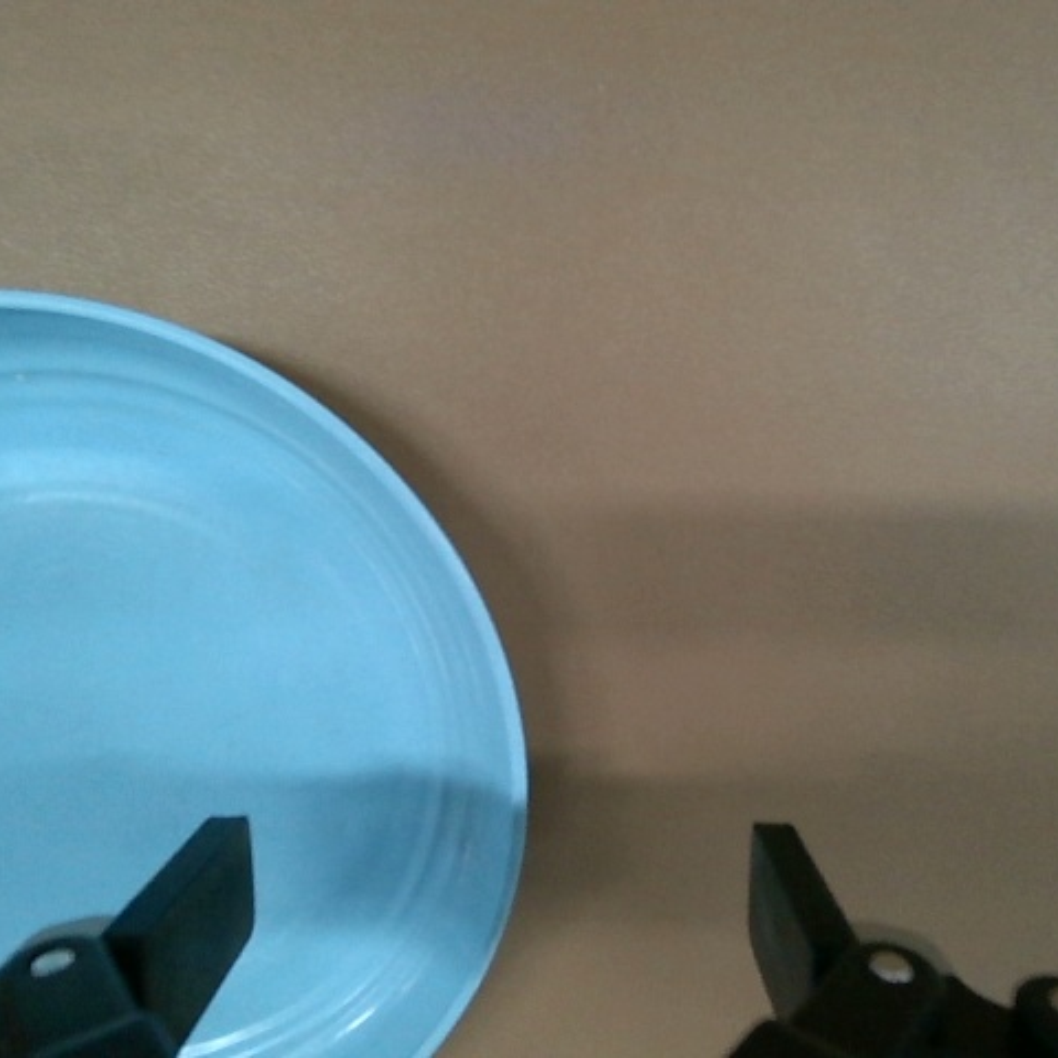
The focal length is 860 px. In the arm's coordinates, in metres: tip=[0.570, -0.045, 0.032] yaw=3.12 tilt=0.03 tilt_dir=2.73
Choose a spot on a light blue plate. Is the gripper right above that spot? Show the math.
Light blue plate: at (155, 605)
Where the gripper would land: (511, 810)
Gap right in the picture ~ -0.077 m
Gap up in the picture ~ 0.041 m
Picture right, in the arm's axes = (cos(yaw), sin(yaw)) = (cos(3.12), sin(3.12)) = (-1.000, 0.022)
Picture up, in the arm's axes = (-sin(yaw), cos(yaw)) = (-0.022, -1.000)
Move = gap right * picture right + gap up * picture up = -0.077 * (-1.000, 0.022) + 0.041 * (-0.022, -1.000) = (0.076, -0.043) m
New position = tip + move = (0.570, -0.045) + (0.076, -0.043) = (0.646, -0.088) m
Distance to move = sqrt(0.076**2 + (-0.043)**2) = 0.087 m
Lined up (within 0.02 m)? 0.087 >= 0.02, so no
